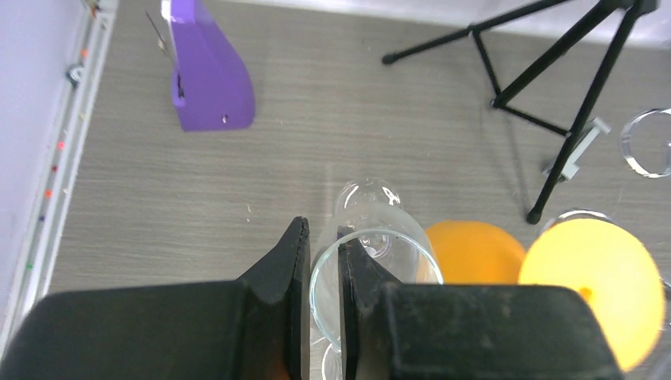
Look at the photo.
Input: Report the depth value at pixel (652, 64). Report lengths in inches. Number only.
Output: 26.5
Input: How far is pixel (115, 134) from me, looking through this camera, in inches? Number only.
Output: 19.7
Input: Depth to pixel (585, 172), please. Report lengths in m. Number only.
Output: 0.584
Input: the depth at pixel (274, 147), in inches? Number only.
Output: 20.7
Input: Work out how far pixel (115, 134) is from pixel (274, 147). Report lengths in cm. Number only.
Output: 23.3
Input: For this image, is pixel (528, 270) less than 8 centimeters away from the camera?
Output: no
